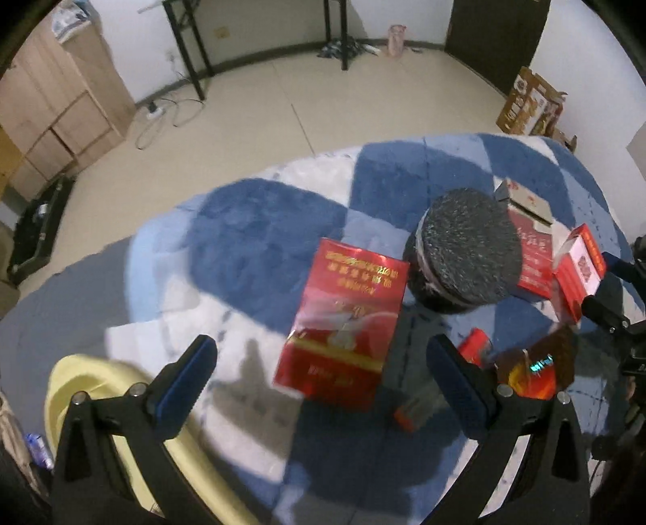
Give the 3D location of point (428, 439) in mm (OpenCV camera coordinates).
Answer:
(70, 109, 118)

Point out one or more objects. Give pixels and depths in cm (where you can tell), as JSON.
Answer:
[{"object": "yellow tray", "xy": [101, 387]}, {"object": "red carton", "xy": [343, 323], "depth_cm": 12.1}, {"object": "round black tin", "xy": [464, 254], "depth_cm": 10.4}]

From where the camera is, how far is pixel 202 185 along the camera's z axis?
748 millimetres

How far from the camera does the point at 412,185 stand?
0.165 metres

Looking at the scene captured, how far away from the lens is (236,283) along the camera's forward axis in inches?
6.02

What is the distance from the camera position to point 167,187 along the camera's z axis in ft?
2.489

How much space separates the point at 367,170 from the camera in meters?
0.172

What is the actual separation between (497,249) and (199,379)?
152mm

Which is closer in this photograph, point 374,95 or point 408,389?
point 408,389

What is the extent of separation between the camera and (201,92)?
0.921m

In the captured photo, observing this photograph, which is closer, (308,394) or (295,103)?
(308,394)

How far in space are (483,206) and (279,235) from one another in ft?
0.417

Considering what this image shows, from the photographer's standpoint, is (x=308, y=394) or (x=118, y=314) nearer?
(x=308, y=394)

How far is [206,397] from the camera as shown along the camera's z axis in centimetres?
13.3

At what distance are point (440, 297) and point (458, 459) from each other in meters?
0.122

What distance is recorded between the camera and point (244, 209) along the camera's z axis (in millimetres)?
168

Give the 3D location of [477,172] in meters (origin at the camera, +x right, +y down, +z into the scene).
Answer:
(0.136, -0.083, 0.167)

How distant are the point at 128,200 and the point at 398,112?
118.2 cm
